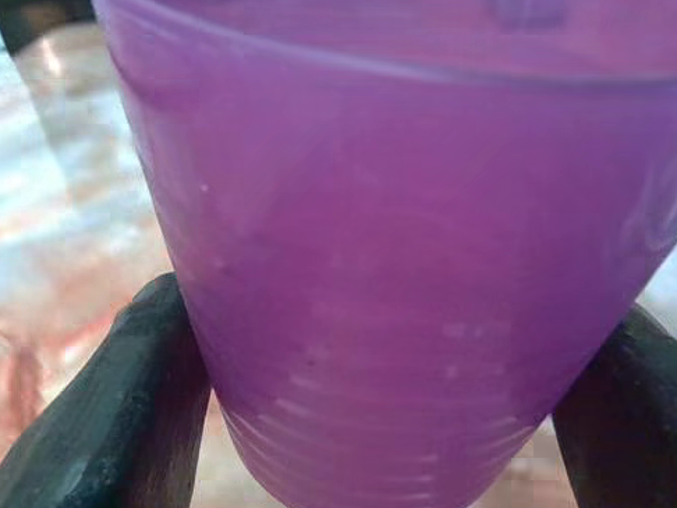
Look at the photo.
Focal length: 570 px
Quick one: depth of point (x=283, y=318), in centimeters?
around 5.8cm
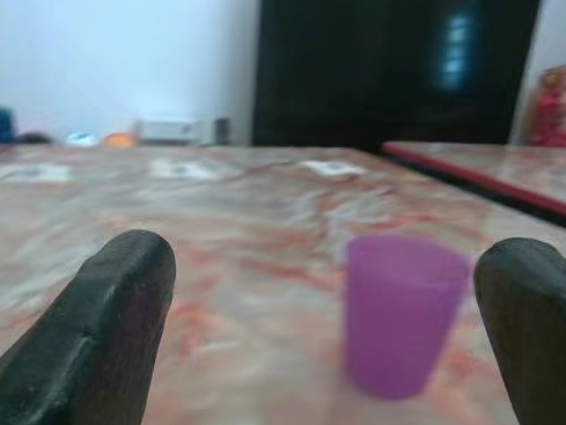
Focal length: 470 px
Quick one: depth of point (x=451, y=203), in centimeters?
around 71.3cm
